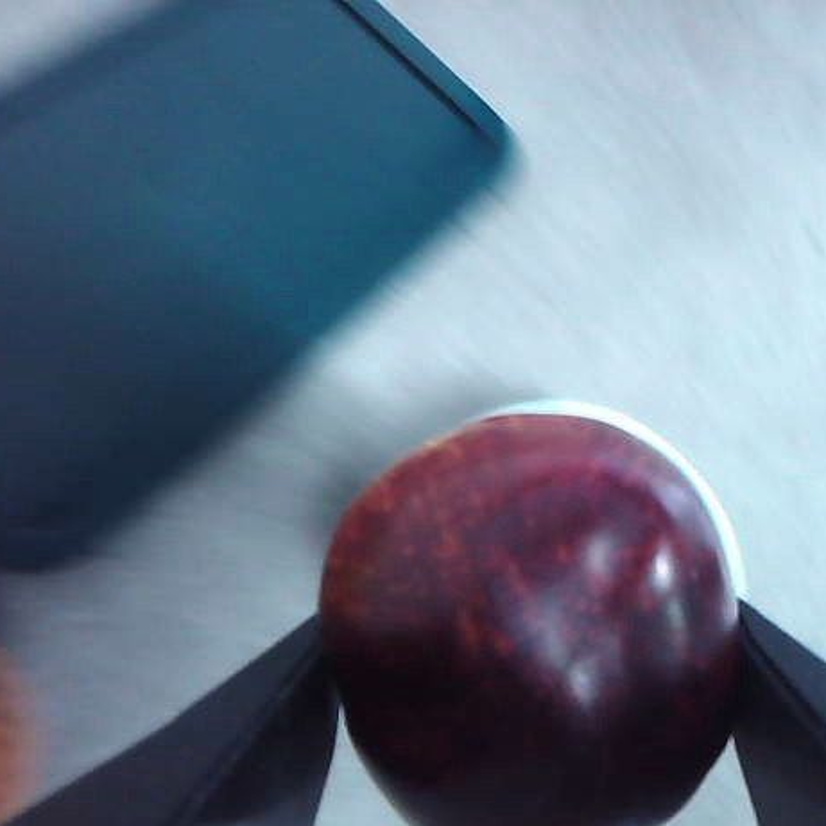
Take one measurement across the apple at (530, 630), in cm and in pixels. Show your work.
Actual size ≈ 5.5 cm
Endpoints: (328, 651), (735, 609)
Size in pixels = √((735 − 328)² + (651 − 609)²) = 409 px
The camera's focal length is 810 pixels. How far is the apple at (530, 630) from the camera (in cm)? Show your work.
Depth = focal length × actual size ÷ size in pixels = 810 × 5.5 ÷ 409 = 10.9 cm
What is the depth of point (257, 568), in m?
0.292
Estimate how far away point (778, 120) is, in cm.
43.8
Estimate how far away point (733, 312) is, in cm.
39.0
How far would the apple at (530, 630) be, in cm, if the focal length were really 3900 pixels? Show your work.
Depth = focal length × actual size ÷ size in pixels = 3900 × 5.5 ÷ 409 = 52.4 cm
